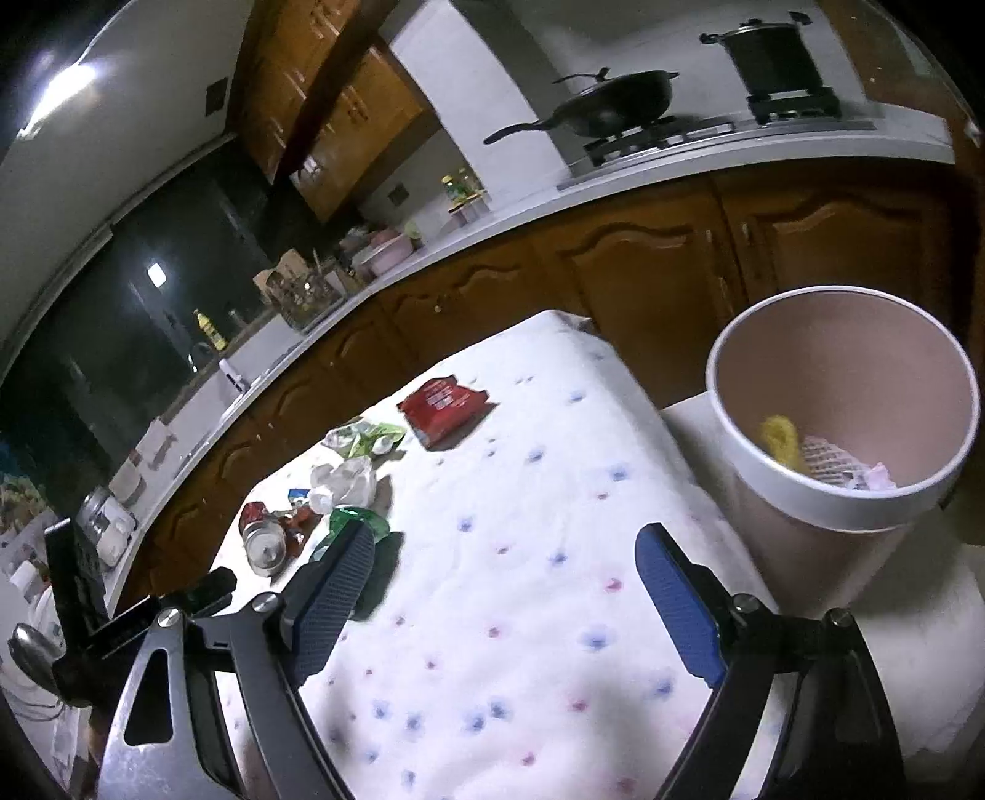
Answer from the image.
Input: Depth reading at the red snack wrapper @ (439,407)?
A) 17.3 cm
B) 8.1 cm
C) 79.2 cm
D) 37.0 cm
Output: D
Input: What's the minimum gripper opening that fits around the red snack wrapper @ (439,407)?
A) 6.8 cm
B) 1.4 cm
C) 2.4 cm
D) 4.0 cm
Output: A
